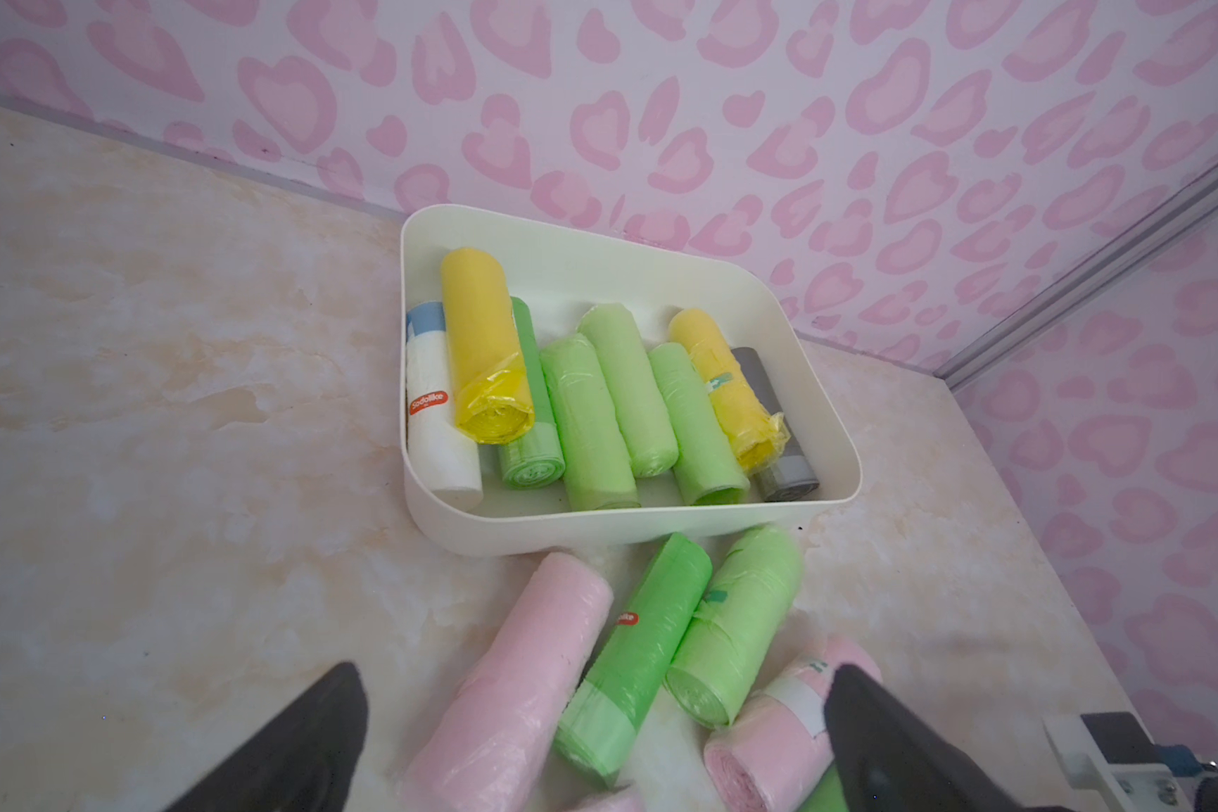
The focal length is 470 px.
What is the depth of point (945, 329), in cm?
67.2
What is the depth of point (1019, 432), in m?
0.656
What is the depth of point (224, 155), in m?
0.430
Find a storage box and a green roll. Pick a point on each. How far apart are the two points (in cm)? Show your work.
Storage box: pixel (569, 271), depth ≈ 44.3 cm
Green roll: pixel (616, 693), depth ≈ 26.4 cm
Difference in the image plane ≈ 27.6 cm
Depth difference = 44.3 − 26.4 = 17.9 cm
Distance = √(difference in the image plane² + depth difference²) = √(27.6² + 17.9²) = 32.9 cm
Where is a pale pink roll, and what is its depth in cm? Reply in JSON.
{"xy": [476, 769], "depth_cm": 21.8}
